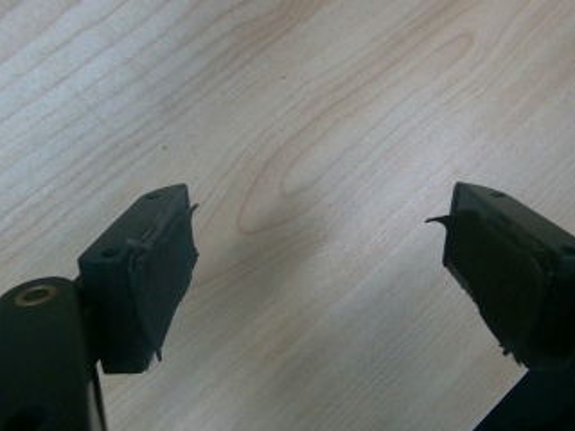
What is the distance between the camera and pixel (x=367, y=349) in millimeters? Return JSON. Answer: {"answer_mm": 157}
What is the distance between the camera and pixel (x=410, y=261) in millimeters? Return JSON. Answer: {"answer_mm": 160}
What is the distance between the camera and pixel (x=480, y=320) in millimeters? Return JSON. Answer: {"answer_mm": 165}
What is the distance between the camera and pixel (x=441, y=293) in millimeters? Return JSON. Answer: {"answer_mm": 162}
